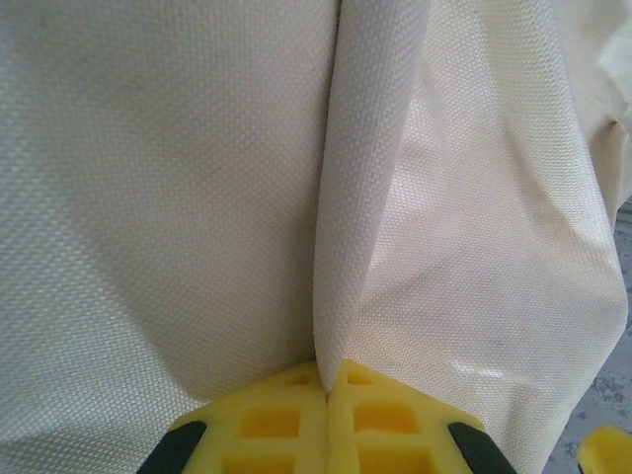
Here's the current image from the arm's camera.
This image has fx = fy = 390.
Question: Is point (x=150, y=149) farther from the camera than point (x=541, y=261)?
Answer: No.

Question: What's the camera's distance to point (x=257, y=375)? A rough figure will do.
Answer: 0.08 meters, roughly.

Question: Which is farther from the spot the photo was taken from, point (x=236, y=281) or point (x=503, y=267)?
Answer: I think point (x=503, y=267).

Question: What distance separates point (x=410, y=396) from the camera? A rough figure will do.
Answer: Somewhere near 0.07 meters.

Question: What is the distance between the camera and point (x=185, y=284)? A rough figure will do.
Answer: 0.07 meters from the camera.

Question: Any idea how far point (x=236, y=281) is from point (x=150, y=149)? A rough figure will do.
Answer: Roughly 0.03 meters in a straight line.

